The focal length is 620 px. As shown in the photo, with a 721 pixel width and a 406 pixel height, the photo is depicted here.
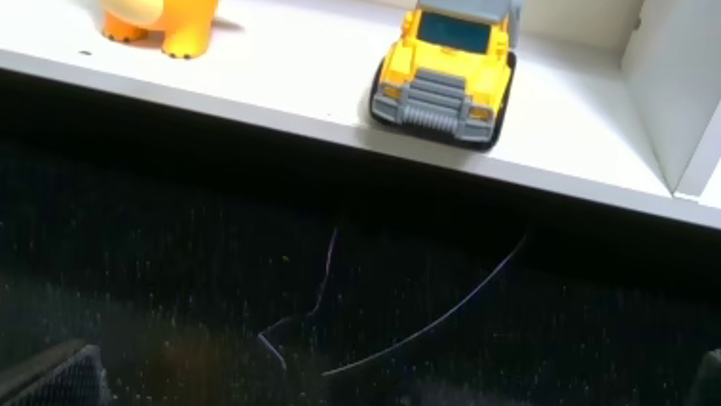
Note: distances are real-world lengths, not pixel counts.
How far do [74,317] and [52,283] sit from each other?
29mm

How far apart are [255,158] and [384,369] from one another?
0.203 metres

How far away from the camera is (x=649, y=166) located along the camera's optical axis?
0.302 metres

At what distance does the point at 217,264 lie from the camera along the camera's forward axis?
35.0cm

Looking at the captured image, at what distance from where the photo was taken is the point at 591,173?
28.9cm

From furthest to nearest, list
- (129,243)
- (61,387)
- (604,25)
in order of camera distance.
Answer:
(604,25) > (129,243) > (61,387)

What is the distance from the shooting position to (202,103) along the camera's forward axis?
30.6 centimetres

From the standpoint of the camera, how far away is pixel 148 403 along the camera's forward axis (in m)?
0.269

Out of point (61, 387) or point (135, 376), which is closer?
point (61, 387)

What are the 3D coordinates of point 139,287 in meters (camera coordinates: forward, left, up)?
(0.327, 0.118, -0.045)

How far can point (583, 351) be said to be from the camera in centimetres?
33.4

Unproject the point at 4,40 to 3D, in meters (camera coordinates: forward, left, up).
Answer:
(0.327, 0.191, 0.087)

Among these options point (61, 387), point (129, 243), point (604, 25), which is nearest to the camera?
point (61, 387)

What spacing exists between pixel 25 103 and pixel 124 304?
23.5 cm

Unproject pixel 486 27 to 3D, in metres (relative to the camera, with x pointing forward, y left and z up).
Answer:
(0.269, -0.055, 0.077)

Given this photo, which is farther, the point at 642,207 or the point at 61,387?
the point at 642,207

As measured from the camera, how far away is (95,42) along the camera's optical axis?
0.337 metres

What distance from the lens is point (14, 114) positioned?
0.448m

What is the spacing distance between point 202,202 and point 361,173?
11.7 cm

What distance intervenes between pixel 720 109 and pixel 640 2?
0.189 meters

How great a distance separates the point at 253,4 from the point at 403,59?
0.630 ft

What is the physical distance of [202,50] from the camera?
1.118 ft

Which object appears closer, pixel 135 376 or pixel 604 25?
pixel 135 376
